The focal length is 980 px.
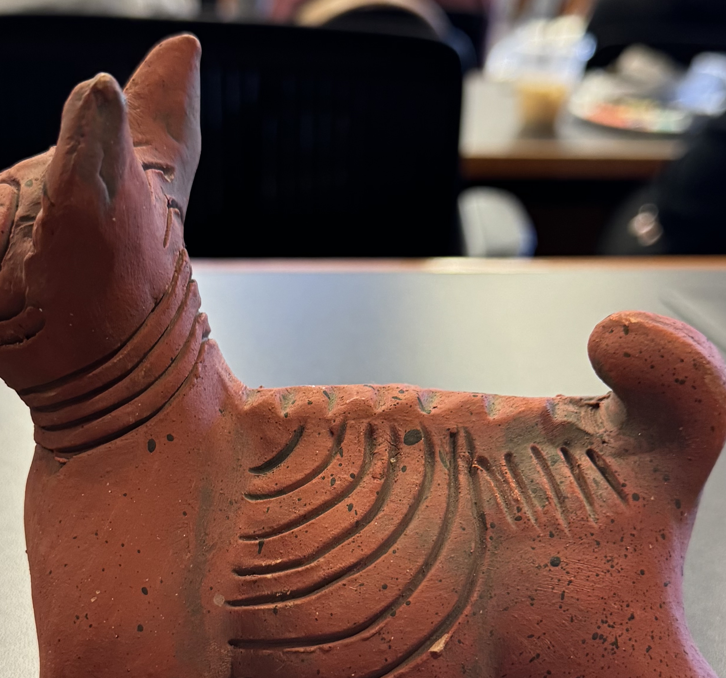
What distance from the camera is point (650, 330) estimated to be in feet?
1.38

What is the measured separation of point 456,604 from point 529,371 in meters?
0.50

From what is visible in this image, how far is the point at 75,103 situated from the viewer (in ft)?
1.14

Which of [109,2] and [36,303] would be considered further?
[109,2]

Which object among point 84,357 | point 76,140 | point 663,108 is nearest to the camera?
point 76,140

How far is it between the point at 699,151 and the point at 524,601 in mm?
1196

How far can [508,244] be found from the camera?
1403mm

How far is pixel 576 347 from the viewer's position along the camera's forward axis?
96 cm

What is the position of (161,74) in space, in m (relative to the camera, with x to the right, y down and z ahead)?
(-0.10, -0.13, 0.47)

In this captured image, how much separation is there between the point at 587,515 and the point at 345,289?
0.65 m

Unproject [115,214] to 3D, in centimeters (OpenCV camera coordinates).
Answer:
(-10, -5, 38)

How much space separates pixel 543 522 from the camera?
44 cm

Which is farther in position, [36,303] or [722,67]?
[722,67]

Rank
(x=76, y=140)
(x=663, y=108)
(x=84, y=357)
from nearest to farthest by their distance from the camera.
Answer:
(x=76, y=140)
(x=84, y=357)
(x=663, y=108)

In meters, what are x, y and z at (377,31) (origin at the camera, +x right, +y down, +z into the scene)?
(0.02, -0.38, 1.21)

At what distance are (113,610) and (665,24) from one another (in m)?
2.37

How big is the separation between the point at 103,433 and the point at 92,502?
0.10 feet

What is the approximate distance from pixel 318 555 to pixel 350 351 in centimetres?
50

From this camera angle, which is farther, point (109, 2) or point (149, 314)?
point (109, 2)

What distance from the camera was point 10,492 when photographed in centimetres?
73

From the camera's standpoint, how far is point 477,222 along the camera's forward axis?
1461mm

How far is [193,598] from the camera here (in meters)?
0.43

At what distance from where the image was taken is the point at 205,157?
49.0 inches
